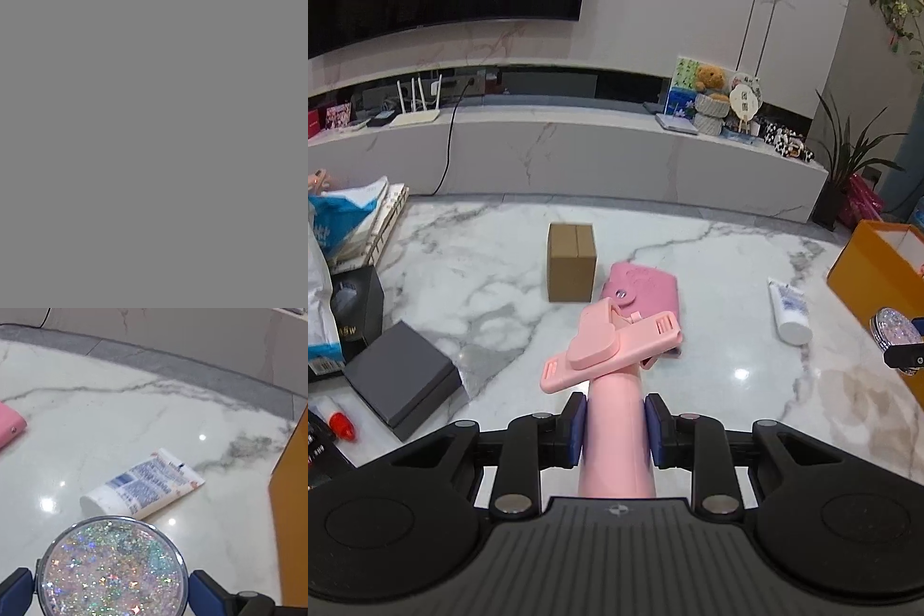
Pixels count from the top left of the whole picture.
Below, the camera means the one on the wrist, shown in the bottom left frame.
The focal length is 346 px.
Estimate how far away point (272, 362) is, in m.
1.070
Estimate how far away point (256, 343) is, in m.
1.046
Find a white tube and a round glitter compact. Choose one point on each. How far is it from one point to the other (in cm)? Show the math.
White tube: pixel (145, 484), depth ≈ 28.4 cm
Round glitter compact: pixel (111, 590), depth ≈ 13.1 cm
Difference across the image ≈ 5.3 cm
Depth difference = 28.4 - 13.1 = 15.3 cm
Distance = √(difference across the image² + depth difference²) = √(5.3² + 15.3²) = 16.2 cm
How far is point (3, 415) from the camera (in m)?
0.334
